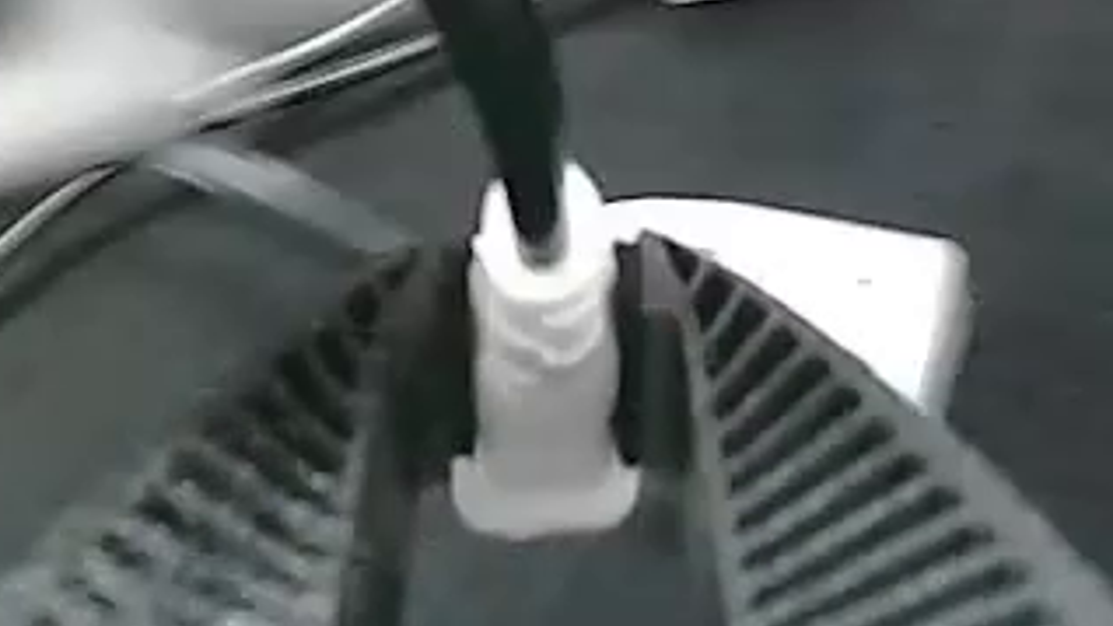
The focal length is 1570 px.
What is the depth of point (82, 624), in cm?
8.6
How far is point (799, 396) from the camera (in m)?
0.110
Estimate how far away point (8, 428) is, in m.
0.228
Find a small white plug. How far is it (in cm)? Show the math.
Position in the image: (547, 473)
Opposite edges: (474, 357), (617, 346)
Span in pixels = sqrt((617 - 474)^2 + (357 - 346)^2) = 143 px
True span ≈ 1.1 cm
Depth = focal length * true span / span in pixels = 1570 * 1.1 / 143 = 12.1 cm
